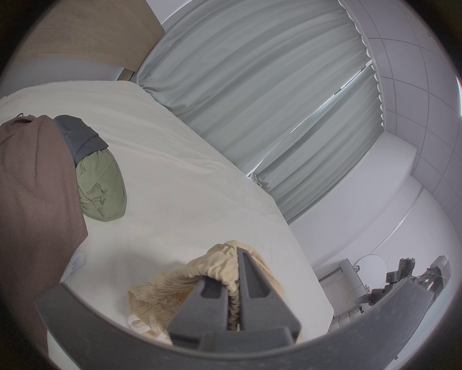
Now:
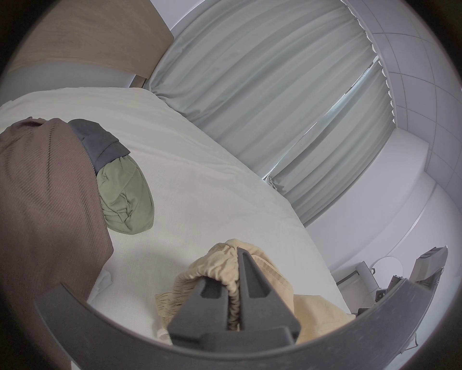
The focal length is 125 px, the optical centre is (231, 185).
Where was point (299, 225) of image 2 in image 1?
[282, 221]
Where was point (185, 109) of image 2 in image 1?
[171, 103]
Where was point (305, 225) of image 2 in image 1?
[289, 222]
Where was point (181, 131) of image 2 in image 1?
[164, 125]
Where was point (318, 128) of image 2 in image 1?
[304, 127]
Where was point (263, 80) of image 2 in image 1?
[250, 77]
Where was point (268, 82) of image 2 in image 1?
[256, 80]
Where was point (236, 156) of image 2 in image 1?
[221, 152]
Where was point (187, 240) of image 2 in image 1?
[157, 230]
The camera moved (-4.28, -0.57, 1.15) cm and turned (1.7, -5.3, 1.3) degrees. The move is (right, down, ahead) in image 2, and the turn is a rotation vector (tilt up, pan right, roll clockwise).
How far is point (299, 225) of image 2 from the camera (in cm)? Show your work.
In image 1: (282, 221)
Lens distortion: too large to triangulate
Depth ≈ 105.1 cm
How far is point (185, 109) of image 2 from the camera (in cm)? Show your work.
In image 1: (171, 103)
Lens distortion: too large to triangulate
Depth ≈ 87.7 cm
